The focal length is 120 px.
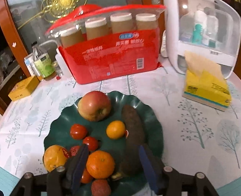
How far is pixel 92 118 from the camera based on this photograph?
8.77 inches

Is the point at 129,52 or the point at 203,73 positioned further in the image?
the point at 129,52

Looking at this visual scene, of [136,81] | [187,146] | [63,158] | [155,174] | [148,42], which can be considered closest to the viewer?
[155,174]

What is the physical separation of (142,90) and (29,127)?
0.364 metres

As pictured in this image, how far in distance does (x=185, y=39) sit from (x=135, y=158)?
0.327 metres

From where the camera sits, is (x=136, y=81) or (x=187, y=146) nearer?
(x=187, y=146)

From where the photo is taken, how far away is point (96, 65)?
12.83 inches

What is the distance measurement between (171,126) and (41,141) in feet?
1.049

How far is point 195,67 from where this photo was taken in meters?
0.239

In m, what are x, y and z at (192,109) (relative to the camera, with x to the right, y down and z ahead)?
(0.175, 0.020, 0.245)

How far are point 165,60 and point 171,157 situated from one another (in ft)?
1.212

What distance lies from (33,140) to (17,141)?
0.088 meters

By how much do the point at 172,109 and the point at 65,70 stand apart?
16.02 inches

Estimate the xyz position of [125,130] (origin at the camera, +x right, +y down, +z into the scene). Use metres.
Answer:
(0.010, 0.057, 0.198)

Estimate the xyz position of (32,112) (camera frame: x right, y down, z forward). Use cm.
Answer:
(-31.5, 3.8, 32.9)

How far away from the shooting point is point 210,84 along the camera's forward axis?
0.715 ft

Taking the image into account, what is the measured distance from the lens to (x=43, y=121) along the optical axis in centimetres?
28.7

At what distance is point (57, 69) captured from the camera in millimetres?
450

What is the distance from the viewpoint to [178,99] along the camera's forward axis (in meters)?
0.272

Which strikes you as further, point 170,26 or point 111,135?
point 170,26

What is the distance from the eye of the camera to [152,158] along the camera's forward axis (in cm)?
8.3

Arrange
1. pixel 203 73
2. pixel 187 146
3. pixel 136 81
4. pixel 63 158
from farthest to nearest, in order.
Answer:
pixel 136 81 > pixel 203 73 > pixel 187 146 > pixel 63 158

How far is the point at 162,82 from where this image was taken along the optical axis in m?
0.330
